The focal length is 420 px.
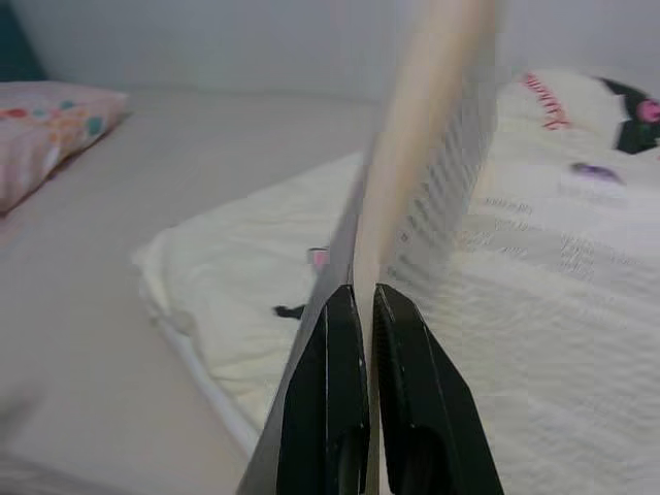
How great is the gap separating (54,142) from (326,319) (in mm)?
883

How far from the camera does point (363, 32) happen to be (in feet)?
2.804

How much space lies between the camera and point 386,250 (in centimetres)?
11.0

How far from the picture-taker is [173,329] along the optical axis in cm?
41.2

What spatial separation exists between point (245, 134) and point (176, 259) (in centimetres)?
45.2

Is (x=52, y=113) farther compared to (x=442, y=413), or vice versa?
(x=52, y=113)

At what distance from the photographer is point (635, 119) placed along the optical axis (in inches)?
29.07

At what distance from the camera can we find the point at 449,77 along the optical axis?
0.401 ft

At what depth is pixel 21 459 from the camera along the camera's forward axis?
0.381 meters

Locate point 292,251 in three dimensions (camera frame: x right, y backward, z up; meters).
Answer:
(-0.040, -0.465, -0.002)

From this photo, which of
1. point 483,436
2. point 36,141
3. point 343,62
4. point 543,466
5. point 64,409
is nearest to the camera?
point 483,436

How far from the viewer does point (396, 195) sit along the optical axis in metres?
0.114

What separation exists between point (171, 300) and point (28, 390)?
0.171 metres

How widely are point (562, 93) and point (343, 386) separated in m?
0.881

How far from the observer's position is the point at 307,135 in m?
0.807

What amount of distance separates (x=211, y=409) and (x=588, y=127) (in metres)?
0.761

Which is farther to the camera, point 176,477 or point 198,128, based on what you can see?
point 198,128

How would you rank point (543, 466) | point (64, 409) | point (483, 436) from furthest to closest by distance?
point (64, 409), point (543, 466), point (483, 436)

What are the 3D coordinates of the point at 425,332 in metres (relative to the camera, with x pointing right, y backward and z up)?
(0.019, -0.083, -0.016)

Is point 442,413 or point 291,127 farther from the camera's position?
point 291,127

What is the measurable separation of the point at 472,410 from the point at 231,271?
1.252 feet

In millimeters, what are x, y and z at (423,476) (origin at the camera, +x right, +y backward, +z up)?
(15, -69, -37)

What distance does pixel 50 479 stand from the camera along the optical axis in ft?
1.221
